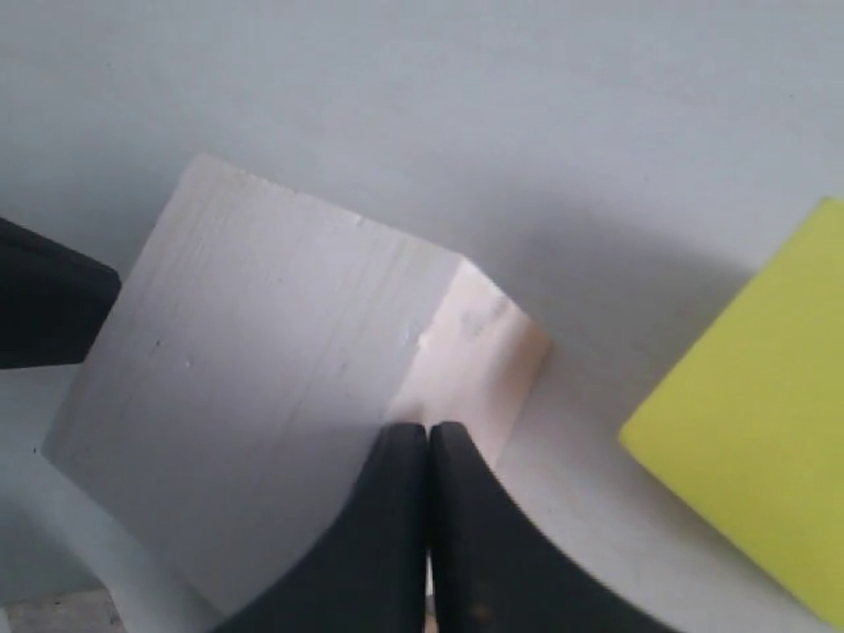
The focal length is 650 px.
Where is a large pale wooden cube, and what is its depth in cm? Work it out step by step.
Location: (272, 396)
Edge pixels: (197, 591), (385, 227)
Size in the image = √((385 − 197)² + (591 − 227)²) = 410 px
True size ≈ 7.8 cm
Distance = focal length × true size / size in the image = 650 × 7.8 / 410 = 12.4 cm
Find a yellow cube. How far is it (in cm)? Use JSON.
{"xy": [758, 409], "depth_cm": 11.5}
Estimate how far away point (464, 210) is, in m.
0.22
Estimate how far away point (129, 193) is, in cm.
28.1
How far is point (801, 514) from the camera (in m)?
0.11
